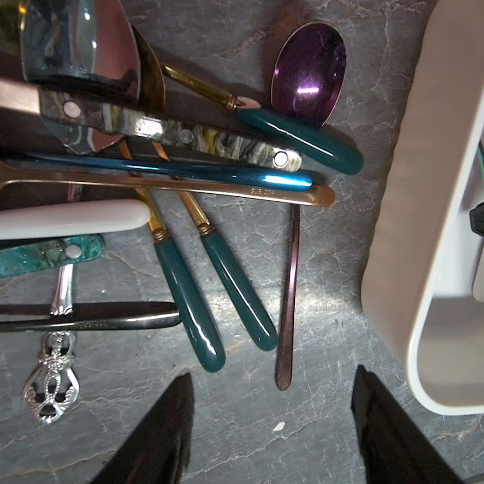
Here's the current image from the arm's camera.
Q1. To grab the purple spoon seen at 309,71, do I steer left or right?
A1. Right.

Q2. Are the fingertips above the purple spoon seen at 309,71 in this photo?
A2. No.

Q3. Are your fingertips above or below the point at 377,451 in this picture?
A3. Above.

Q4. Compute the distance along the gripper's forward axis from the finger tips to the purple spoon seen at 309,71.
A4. About 9.6 cm.

